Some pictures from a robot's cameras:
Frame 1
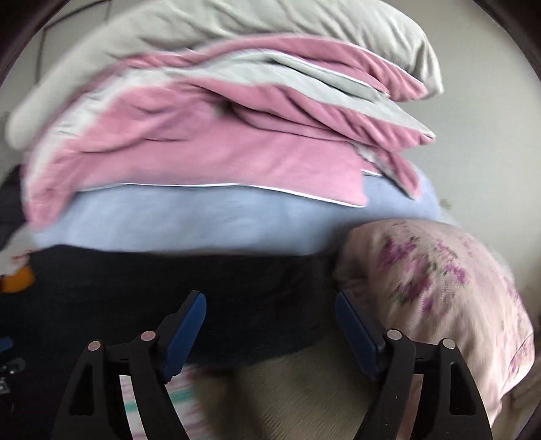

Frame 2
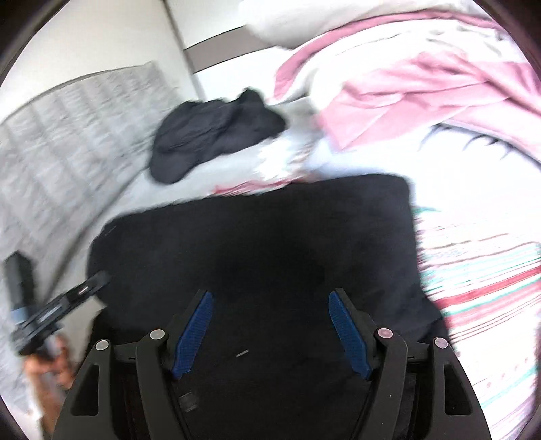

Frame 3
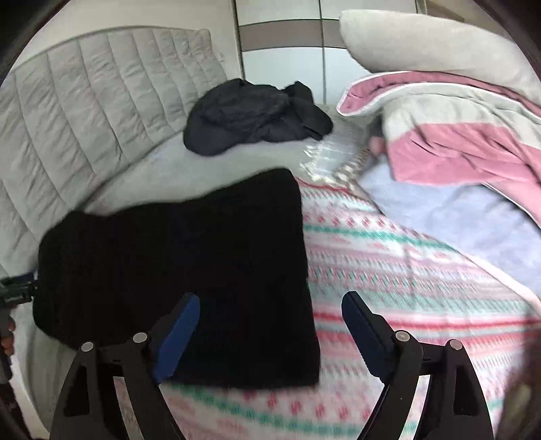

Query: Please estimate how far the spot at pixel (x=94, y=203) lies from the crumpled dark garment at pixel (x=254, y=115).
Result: 58.2 cm
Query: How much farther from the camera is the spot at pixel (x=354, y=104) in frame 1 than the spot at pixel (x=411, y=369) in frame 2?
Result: 16.5 cm
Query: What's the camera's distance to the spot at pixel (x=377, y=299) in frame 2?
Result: 20.2 cm
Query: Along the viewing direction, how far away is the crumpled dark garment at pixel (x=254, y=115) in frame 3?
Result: 61.1 cm
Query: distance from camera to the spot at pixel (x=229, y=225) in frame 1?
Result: 31.4 cm
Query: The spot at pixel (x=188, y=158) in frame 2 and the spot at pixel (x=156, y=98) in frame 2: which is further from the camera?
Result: The spot at pixel (x=156, y=98) in frame 2
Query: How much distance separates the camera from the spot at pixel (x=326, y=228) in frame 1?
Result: 30.9 cm
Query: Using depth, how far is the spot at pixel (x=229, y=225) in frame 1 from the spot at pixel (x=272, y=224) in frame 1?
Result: 6.5 cm
